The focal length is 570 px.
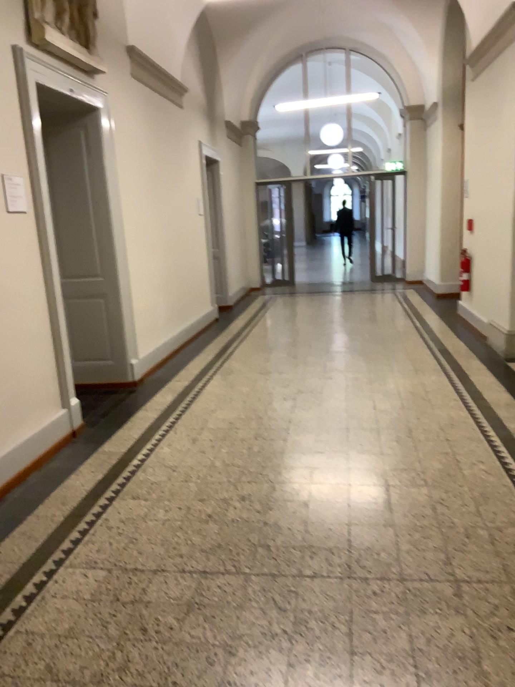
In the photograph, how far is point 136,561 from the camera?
2463 mm

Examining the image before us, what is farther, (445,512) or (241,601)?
(445,512)

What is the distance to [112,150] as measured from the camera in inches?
188

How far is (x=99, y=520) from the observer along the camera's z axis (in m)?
2.81

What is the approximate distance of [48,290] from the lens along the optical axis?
371 cm

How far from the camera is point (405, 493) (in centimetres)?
290

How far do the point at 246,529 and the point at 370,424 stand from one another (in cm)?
148

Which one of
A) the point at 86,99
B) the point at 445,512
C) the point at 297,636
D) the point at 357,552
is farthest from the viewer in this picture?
the point at 86,99

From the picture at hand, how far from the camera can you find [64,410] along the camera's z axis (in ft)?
12.5

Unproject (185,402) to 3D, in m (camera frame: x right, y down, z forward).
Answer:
(-0.58, 0.48, 4.57)

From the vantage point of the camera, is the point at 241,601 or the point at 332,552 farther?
the point at 332,552

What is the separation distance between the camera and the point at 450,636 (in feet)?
6.34

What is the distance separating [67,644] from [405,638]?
116 cm

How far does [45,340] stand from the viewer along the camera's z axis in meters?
3.67

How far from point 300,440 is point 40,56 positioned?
299cm

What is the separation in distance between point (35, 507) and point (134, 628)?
1194mm

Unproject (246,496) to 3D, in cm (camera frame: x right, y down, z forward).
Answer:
(-6, 80, 298)

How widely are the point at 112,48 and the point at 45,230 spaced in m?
1.93

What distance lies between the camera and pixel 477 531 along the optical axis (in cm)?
253

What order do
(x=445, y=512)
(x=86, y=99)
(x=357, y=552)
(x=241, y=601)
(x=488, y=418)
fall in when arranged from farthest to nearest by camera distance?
(x=86, y=99) > (x=488, y=418) > (x=445, y=512) > (x=357, y=552) > (x=241, y=601)

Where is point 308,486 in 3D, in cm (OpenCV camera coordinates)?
(27, 77, 306)

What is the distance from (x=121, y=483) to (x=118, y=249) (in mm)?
2368
